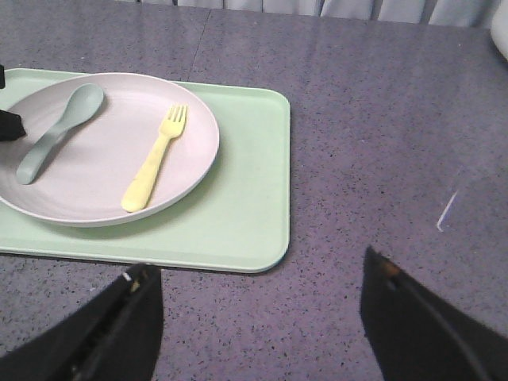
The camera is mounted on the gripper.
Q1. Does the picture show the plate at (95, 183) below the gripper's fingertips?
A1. No.

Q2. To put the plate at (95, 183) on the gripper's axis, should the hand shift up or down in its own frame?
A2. Down.

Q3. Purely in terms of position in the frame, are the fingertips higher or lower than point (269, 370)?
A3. Higher.

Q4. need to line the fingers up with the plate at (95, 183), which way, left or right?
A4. Left.

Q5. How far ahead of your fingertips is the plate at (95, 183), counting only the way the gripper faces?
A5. 0.264 metres.

